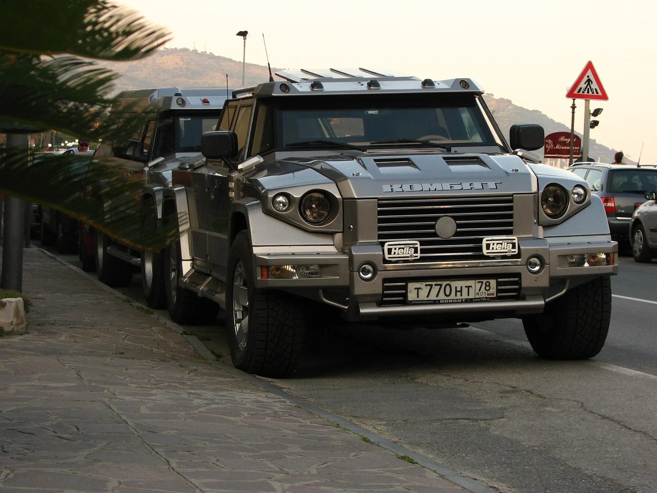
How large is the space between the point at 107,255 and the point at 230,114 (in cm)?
462

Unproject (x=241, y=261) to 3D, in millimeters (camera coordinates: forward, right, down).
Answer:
(7688, -602, 103)

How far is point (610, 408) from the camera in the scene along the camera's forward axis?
6553 millimetres

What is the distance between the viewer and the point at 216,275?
9038 millimetres

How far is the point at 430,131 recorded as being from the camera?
8.60 metres

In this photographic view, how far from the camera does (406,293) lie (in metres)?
7.26

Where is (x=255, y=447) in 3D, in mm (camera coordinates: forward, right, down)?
(5292, -349, 955)

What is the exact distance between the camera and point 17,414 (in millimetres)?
5867

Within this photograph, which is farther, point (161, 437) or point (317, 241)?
point (317, 241)

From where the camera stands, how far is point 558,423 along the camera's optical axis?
6.20m

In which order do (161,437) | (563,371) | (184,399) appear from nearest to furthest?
1. (161,437)
2. (184,399)
3. (563,371)

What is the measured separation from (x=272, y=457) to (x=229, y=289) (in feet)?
10.0

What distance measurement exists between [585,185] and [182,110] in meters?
5.97

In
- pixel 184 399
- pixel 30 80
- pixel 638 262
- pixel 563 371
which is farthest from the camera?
pixel 638 262

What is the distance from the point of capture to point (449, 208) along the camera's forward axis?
7.33m

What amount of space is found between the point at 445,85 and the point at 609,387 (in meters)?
2.83

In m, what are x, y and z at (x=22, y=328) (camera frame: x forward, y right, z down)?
(8.90, -2.45, 0.66)

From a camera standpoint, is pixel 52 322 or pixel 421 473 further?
pixel 52 322

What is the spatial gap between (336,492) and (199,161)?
6.08m

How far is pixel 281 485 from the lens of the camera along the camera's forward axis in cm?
460

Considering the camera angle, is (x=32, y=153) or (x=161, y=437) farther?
(x=161, y=437)

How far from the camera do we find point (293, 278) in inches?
282

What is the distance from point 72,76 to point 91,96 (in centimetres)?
10
